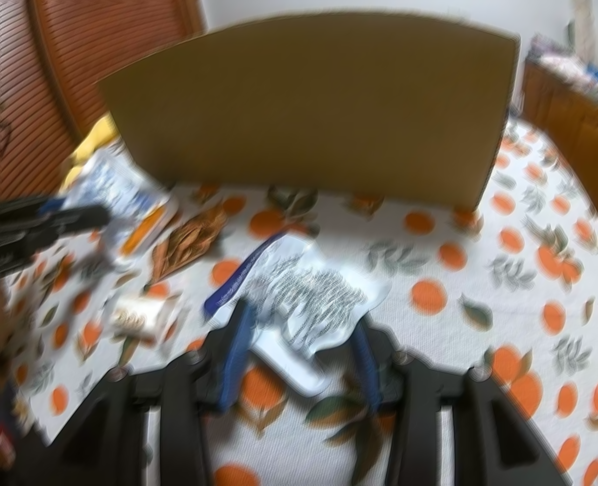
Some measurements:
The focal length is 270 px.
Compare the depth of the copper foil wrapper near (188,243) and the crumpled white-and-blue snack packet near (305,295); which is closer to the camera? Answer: Weighing the copper foil wrapper near (188,243) against the crumpled white-and-blue snack packet near (305,295) for camera distance, the nearer is the crumpled white-and-blue snack packet.
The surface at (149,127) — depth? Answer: The surface at (149,127) sits 7.0 inches from the camera.
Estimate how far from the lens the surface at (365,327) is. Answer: The surface at (365,327) is at a depth of 3.7 inches.
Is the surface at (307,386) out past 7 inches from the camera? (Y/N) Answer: N
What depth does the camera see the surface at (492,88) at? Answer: The range from the camera to the surface at (492,88) is 3.7 inches.
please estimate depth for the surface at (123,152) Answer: In camera coordinates, the surface at (123,152) has a depth of 12.6 inches.
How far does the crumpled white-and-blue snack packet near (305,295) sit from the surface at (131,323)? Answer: A straight line from the surface at (131,323) to the crumpled white-and-blue snack packet near (305,295) would be 3.9 inches long.
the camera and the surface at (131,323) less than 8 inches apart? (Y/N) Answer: Y
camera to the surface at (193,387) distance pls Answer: The surface at (193,387) has a depth from the camera of 2.5 inches.
